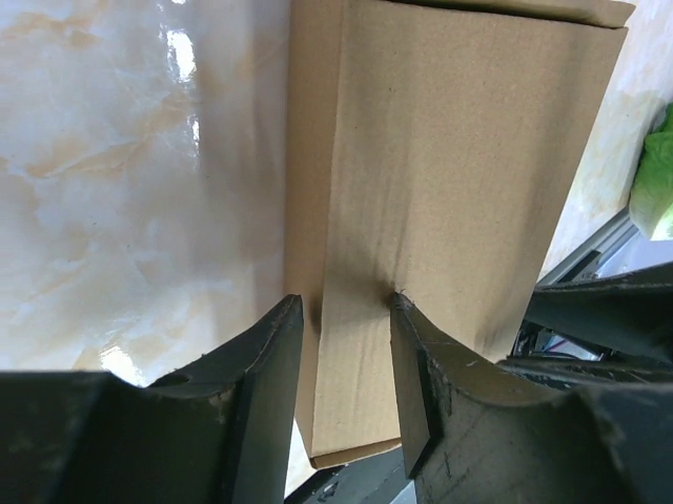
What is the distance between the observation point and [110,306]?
0.137 meters

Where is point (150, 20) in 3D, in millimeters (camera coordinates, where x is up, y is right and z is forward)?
(63, -52, 111)

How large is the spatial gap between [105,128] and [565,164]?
0.149m

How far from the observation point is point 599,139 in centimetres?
38.0

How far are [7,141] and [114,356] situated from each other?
7.8 cm

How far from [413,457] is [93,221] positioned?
0.364 ft

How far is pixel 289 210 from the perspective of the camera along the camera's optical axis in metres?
0.162

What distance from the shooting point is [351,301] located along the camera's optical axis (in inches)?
5.55

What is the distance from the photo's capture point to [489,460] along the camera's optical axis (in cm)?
5.4

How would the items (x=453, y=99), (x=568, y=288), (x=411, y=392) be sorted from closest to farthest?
(x=411, y=392), (x=453, y=99), (x=568, y=288)

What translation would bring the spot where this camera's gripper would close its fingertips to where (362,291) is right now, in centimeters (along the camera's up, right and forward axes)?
(0.6, 0.6, -0.9)

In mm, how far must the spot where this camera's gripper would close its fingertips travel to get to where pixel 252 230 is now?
48

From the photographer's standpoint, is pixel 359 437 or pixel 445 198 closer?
pixel 445 198

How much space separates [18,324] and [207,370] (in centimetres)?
8.0

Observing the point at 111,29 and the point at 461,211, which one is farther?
the point at 461,211

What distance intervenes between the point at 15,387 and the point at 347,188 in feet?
0.315

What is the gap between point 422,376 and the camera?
3.30 inches

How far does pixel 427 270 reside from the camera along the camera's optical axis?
0.480ft

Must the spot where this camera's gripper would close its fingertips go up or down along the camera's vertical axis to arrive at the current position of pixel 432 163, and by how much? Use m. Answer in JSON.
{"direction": "up", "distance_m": 0.047}

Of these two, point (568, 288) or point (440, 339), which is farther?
point (568, 288)

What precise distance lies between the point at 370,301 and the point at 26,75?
0.377ft

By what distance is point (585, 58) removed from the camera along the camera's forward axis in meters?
0.126

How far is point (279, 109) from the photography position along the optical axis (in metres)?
0.148

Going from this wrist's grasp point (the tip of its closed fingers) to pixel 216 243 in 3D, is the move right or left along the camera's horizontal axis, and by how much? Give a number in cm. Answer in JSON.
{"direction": "left", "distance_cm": 4.8}

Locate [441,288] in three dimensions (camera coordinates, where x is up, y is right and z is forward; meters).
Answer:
(-0.013, 0.037, 0.153)

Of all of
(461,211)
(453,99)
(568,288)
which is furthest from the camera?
(568,288)

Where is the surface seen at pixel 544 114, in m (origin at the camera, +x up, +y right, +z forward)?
(0.044, 0.065, 0.131)
